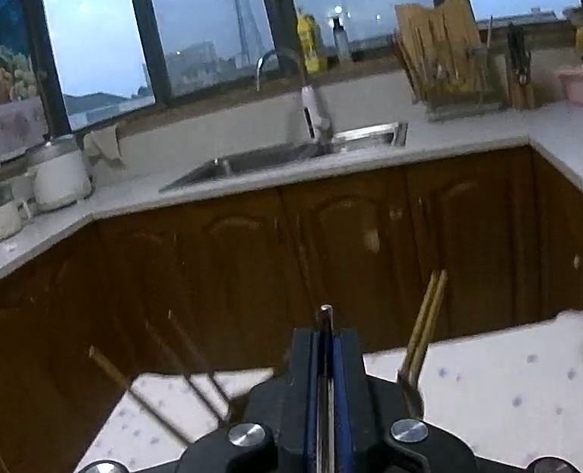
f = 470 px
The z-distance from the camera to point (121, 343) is 152.4 centimeters.
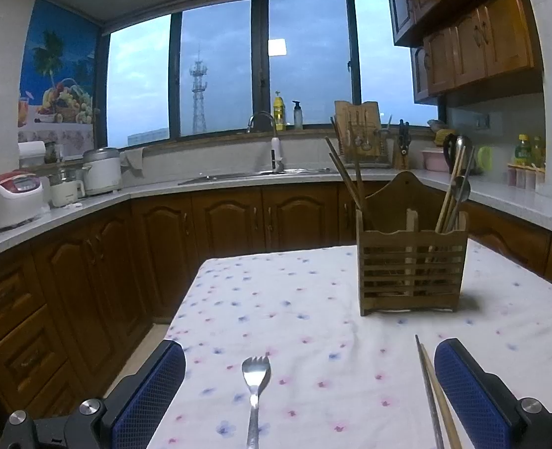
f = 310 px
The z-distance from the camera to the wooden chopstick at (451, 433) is 16.4 centimeters.
